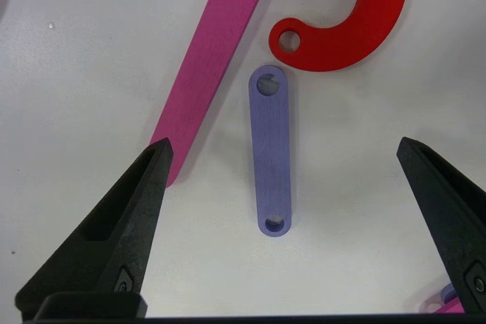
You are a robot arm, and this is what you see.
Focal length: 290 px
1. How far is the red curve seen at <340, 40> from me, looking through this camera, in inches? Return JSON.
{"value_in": 4.9}
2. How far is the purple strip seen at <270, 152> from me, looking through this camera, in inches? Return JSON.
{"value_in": 5.6}
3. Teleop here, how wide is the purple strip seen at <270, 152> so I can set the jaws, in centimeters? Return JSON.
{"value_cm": 1.8}
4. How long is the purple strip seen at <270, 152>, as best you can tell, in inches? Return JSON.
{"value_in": 3.5}
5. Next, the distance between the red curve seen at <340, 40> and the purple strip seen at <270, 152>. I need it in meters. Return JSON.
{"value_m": 0.060}
